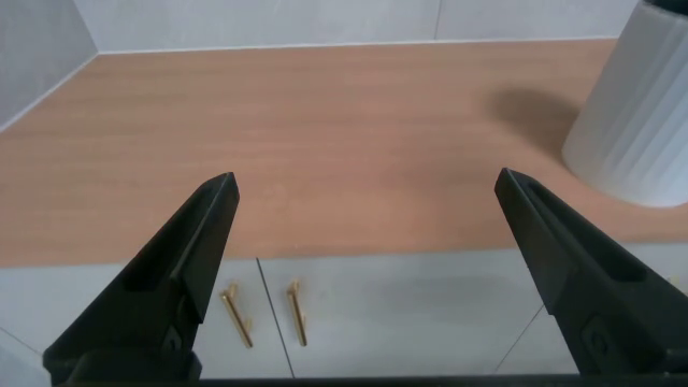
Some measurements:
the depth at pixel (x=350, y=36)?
~77.9 cm
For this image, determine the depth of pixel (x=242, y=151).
~48.2 cm
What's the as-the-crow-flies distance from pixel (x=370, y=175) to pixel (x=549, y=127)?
~30.2 cm
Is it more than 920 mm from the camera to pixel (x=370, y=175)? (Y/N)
N
